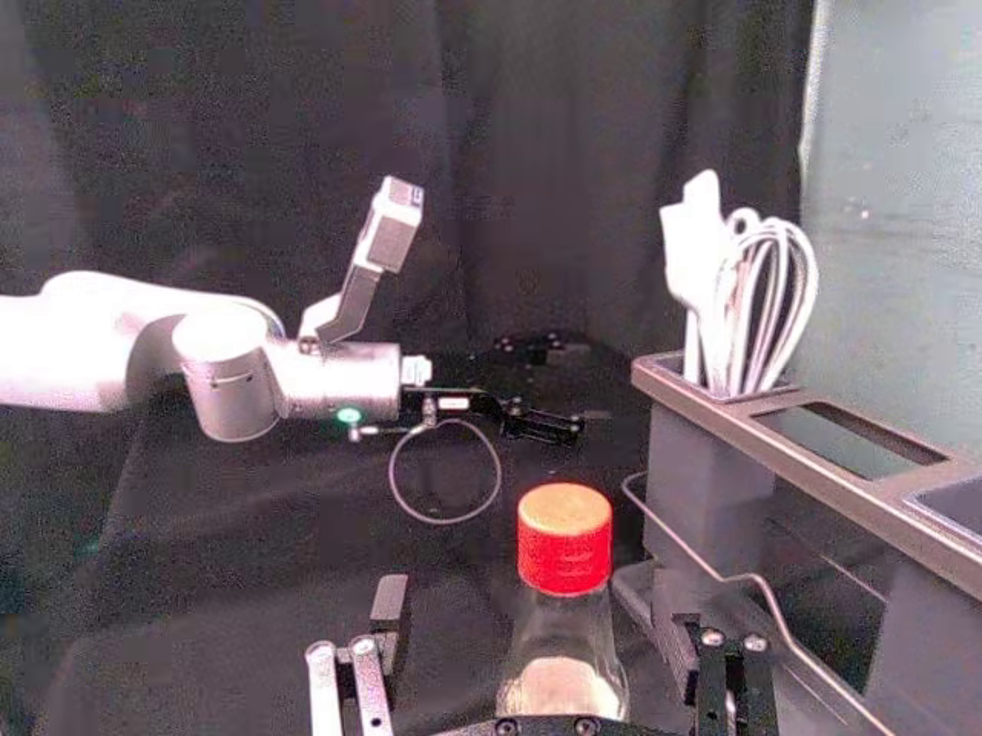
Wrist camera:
Q: Could you tell me whether the red cap at (563, 517) would fit into a gap 1.2 centimetres wide? Reply YES or NO.
A: NO
